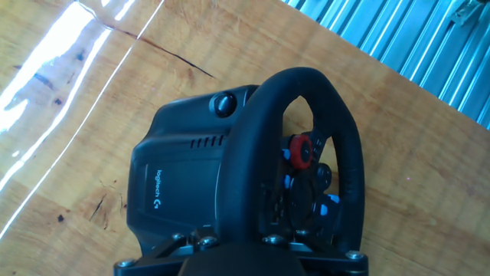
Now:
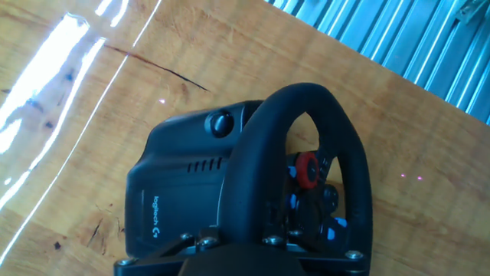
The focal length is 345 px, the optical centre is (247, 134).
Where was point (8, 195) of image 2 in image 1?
[15, 168]
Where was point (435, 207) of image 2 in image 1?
[425, 199]
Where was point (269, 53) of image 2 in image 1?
[273, 44]
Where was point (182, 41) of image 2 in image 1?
[190, 28]
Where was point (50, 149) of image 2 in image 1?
[59, 125]
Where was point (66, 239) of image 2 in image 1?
[69, 212]
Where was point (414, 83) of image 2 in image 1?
[410, 80]
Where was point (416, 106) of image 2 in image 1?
[411, 101]
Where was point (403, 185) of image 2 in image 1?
[396, 176]
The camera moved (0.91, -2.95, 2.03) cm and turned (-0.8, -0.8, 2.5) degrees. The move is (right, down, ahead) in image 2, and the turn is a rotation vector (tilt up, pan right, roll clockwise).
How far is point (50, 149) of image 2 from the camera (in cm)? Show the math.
Same point in image 1: (59, 125)
Lens distortion: small
Corrected for the turn = (59, 125) rotated by (0.8, 0.8, -2.5) degrees = (65, 128)
Shift in y = 128 - 149 = -21 px
Pixels from centre = 128 - 134 = -6 px
Depth = (focal length · move down - pixels from centre · move ahead) / shift = (345 · (-2.95) - (-6) · 2.03) / (-21) = (-1017.75 - (-12.18)) / (-21) = -1005.57 / (-21) = 47.9 cm
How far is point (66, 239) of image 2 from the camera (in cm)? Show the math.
Same point in image 1: (69, 212)
Lens distortion: small
Corrected for the turn = (69, 212) rotated by (0.8, 0.8, -2.5) degrees = (79, 214)
Shift in y = 214 - 239 = -25 px
Pixels from centre = 214 - 134 = 80 px
Depth = (focal length · move down - pixels from centre · move ahead) / shift = (345 · (-2.95) - 80 · 2.03) / (-25) = (-1017.75 - 162.4) / (-25) = -1180.15 / (-25) = 47.2 cm
